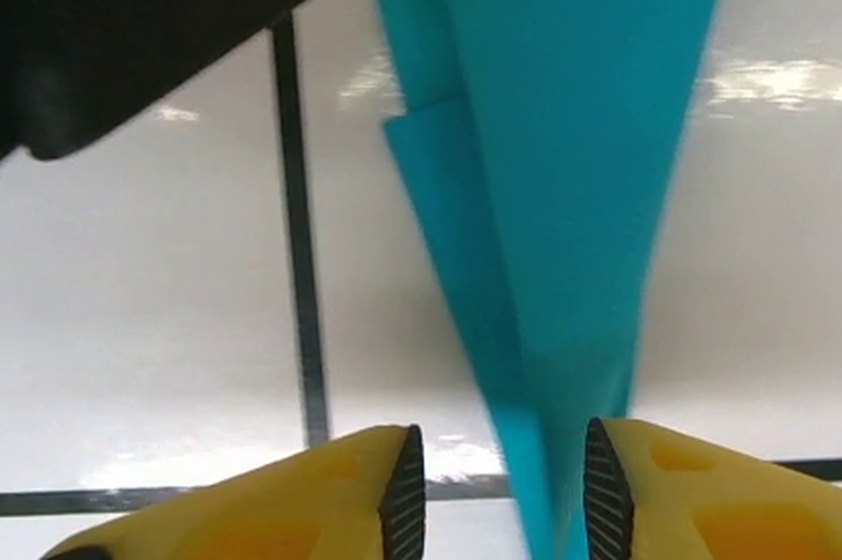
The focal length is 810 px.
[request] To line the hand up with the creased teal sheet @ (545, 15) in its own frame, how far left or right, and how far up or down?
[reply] right by 6 mm; up by 41 mm
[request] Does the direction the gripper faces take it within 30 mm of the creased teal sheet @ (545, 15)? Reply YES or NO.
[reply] NO
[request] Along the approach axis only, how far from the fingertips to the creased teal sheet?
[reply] 41 mm
